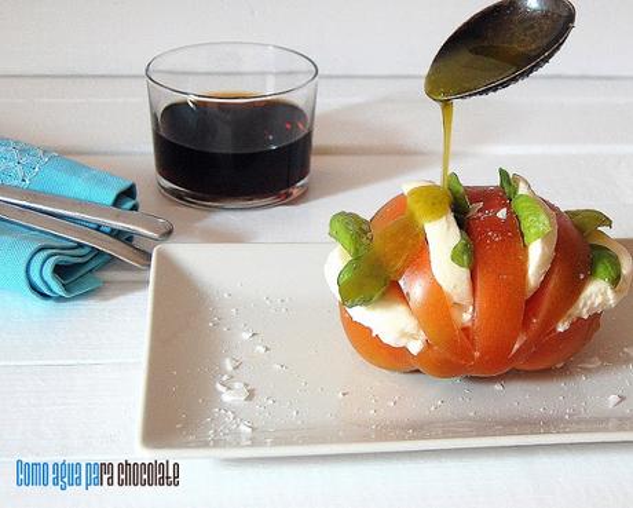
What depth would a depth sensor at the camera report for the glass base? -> It's roughly 29.1 inches from the lens.
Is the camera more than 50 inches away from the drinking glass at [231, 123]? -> no
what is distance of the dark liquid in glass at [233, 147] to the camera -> It's 28.3 inches away.
